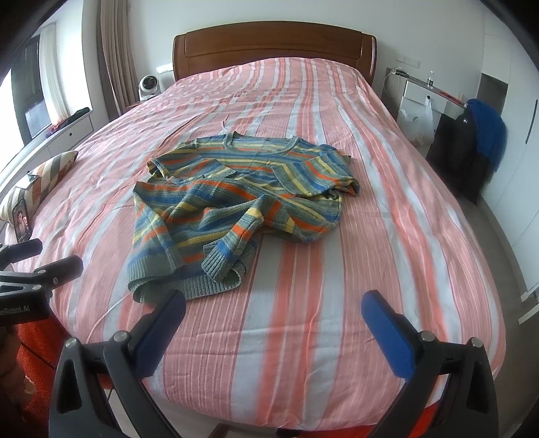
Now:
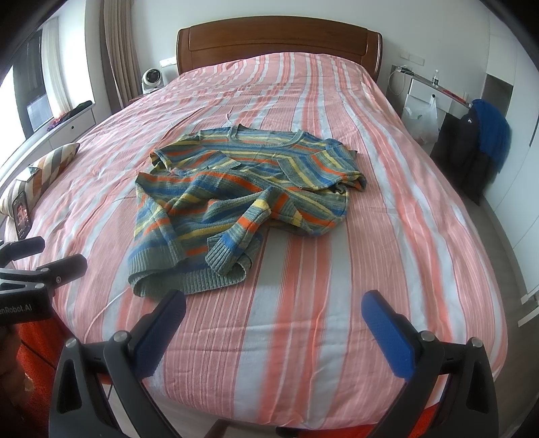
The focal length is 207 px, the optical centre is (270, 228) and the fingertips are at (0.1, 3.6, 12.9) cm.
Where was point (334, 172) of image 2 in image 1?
[328, 178]
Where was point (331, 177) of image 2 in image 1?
[325, 183]
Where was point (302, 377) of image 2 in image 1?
[297, 379]
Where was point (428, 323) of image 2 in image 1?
[423, 326]
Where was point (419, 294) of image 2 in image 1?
[413, 297]
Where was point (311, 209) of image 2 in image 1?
[304, 216]
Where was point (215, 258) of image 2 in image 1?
[211, 265]
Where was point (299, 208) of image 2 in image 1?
[292, 215]
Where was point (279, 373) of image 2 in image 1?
[275, 375]
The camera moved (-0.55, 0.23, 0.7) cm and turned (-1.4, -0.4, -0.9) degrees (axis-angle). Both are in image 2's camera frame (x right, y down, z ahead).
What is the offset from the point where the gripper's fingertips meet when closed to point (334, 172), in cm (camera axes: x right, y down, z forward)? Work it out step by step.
Match in image 1: (328, 178)
Lens distortion: small
With the camera's turn undone = (328, 178) rotated by (1.4, 0.4, 0.9) degrees = (331, 173)
Disparity in x = 331 - 334 = -3 px, too small to triangulate
Depth ≈ 32.9 cm
Right of the camera ≈ 10.9 cm
Down from the camera ≈ -9.6 cm
Offset = (right, down, depth) - fingertips = (10.9, -9.6, 32.9) - (0.1, 3.6, 12.9) = (10.8, -13.2, 20.0) cm
Between the fingers? no
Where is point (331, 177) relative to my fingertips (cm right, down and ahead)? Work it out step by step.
Match in image 1: (325, 183)
Lens distortion: small
With the camera's turn undone = (325, 183) rotated by (1.4, 0.4, 0.9) degrees = (328, 178)
Disparity in x = 328 - 331 = -3 px, too small to triangulate
Depth ≈ 32.1 cm
Right of the camera ≈ 10.1 cm
Down from the camera ≈ -8.5 cm
Offset = (right, down, depth) - fingertips = (10.1, -8.5, 32.1) - (0.1, 3.6, 12.9) = (10.0, -12.1, 19.2) cm
Between the fingers? no
